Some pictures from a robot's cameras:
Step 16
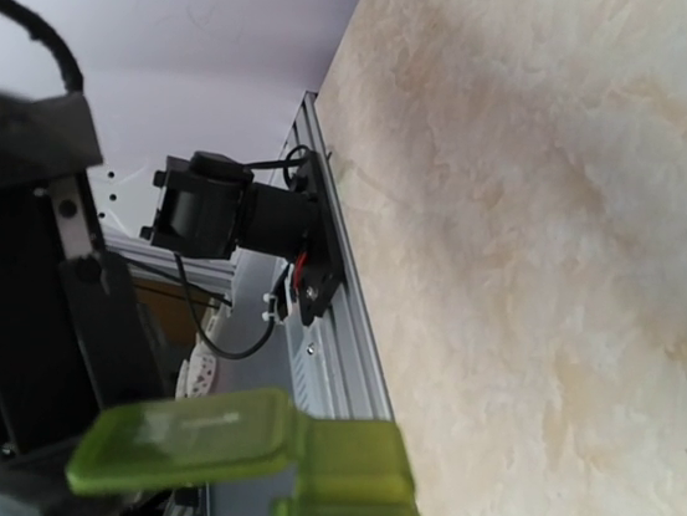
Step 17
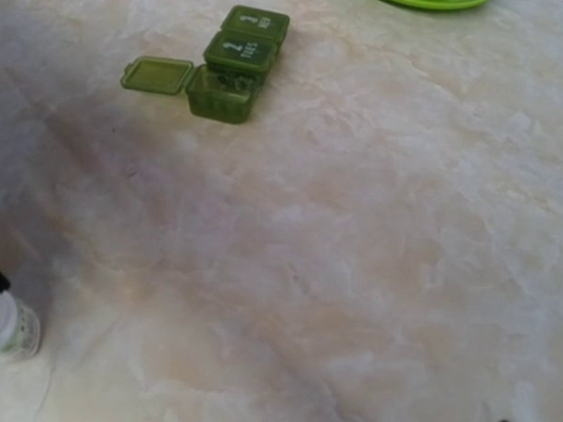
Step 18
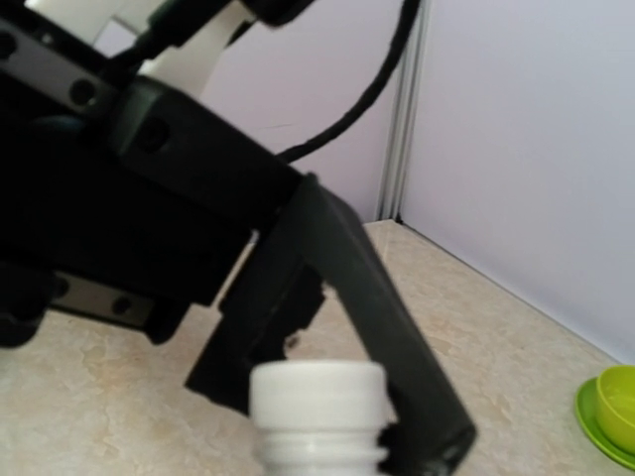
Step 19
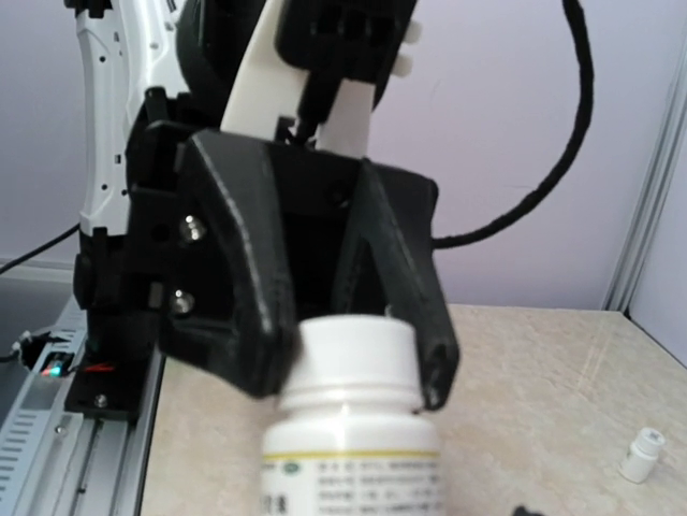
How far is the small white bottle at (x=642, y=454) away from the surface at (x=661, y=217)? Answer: 19.9 inches
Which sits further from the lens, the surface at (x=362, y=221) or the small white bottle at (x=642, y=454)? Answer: the small white bottle at (x=642, y=454)
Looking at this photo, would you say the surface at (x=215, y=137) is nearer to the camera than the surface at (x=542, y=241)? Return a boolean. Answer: true
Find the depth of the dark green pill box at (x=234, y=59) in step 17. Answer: 10.8 inches
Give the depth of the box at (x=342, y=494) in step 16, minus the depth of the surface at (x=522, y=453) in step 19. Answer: -15.9 inches
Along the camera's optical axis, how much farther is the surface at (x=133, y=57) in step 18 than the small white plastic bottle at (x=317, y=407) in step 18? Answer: 1.2 inches
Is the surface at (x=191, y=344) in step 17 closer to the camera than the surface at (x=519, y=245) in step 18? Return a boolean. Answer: true
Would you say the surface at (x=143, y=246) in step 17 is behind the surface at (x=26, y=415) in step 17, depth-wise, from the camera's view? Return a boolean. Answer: true
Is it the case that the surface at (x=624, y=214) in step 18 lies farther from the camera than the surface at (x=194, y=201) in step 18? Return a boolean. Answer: true
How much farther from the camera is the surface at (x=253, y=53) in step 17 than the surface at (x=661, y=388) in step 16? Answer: 2.8 inches
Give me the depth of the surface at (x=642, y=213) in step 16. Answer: 9.1 inches
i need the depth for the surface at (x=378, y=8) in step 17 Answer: 13.8 inches
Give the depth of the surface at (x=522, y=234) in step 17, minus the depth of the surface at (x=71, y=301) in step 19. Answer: -15.2 inches
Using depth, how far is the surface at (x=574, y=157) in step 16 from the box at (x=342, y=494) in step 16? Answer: 8.8 inches
